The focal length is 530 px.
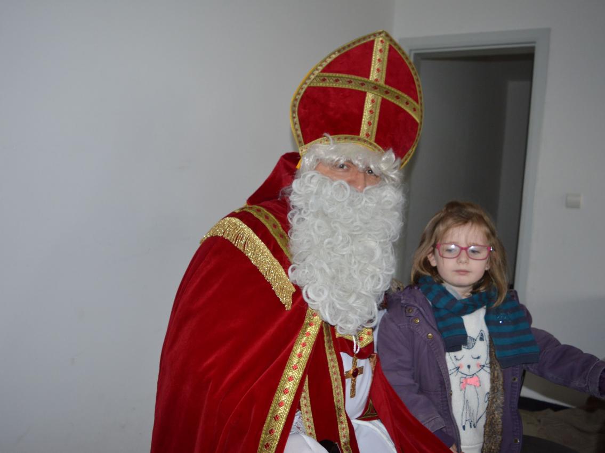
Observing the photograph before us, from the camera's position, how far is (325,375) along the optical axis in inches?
62.2

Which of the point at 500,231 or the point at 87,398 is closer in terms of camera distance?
the point at 87,398

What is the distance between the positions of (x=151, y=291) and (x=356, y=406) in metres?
1.16

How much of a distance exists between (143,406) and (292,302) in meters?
1.29

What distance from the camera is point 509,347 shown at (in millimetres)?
1777

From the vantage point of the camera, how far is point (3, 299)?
1842 millimetres

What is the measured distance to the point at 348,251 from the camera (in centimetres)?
162

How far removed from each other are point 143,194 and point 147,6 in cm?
78

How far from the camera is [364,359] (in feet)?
5.70

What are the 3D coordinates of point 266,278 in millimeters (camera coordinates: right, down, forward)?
(-106, 153, 1564)

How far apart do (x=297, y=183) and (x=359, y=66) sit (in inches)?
18.1

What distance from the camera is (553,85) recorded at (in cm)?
372

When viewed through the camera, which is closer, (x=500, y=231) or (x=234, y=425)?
(x=234, y=425)

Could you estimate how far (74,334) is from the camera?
2.09m

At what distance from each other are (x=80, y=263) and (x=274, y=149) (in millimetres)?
1384

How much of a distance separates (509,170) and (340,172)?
695 centimetres

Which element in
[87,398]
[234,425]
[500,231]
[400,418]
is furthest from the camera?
[500,231]

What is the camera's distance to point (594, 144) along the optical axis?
3623 millimetres

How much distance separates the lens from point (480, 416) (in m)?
1.81

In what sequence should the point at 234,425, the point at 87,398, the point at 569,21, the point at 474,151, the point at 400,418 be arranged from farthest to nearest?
the point at 474,151 → the point at 569,21 → the point at 87,398 → the point at 400,418 → the point at 234,425

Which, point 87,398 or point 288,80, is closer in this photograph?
point 87,398

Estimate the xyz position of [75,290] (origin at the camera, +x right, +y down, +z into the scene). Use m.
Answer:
(-0.88, 0.25, 2.08)

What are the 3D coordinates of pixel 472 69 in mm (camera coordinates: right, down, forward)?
(1835, -1696, 5710)
